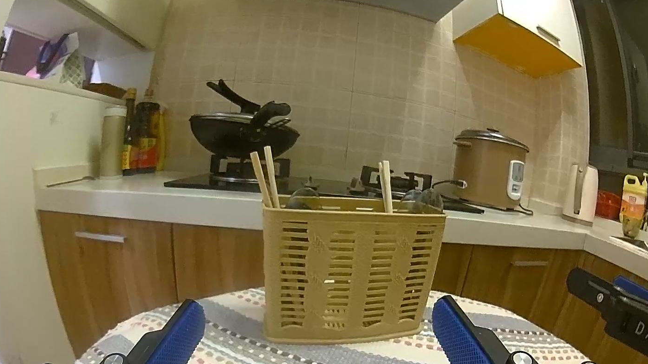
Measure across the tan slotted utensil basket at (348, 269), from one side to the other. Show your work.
Physical size ≈ 16.1 cm
Opposite edges: (353, 198), (355, 341)
Size in the image = √((355 − 353)² + (341 − 198)²) = 143 px
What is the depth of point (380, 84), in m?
0.992
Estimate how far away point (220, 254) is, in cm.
49.0
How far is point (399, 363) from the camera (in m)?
0.256
